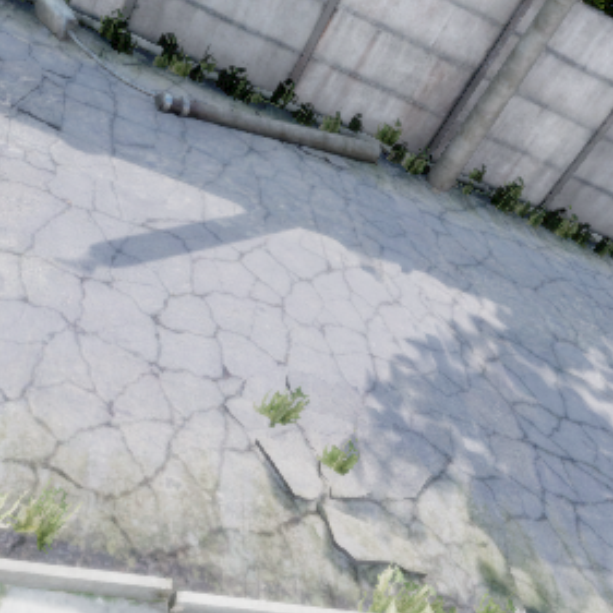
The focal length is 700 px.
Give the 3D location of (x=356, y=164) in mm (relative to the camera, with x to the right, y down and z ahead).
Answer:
(827, -2427, 11578)

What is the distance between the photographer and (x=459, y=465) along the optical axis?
6.93 meters

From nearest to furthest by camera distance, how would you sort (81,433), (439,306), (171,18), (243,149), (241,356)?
1. (81,433)
2. (241,356)
3. (439,306)
4. (243,149)
5. (171,18)

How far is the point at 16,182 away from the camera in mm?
6868

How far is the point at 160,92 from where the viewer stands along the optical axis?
1007 cm

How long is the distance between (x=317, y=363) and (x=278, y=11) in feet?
22.8

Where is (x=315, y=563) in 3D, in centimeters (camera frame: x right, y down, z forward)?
(5, 183, 529)

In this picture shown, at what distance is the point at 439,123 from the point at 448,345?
591cm

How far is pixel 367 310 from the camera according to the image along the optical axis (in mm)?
8240

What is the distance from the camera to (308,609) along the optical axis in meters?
4.82

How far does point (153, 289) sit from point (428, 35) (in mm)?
7724

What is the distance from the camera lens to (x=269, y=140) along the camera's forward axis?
10625mm

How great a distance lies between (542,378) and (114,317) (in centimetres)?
553

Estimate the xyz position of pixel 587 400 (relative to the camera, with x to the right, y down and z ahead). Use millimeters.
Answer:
(3558, 1138, 9169)

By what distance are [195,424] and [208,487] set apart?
572mm

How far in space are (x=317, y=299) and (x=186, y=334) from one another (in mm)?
1950

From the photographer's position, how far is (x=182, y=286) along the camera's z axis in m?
6.91

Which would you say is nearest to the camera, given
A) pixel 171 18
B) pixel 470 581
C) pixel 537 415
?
pixel 470 581

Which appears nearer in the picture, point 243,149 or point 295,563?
point 295,563

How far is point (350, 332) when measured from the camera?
25.4 ft

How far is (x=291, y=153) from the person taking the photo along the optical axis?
34.9 feet

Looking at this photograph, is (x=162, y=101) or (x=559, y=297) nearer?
(x=162, y=101)

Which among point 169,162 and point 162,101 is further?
point 162,101
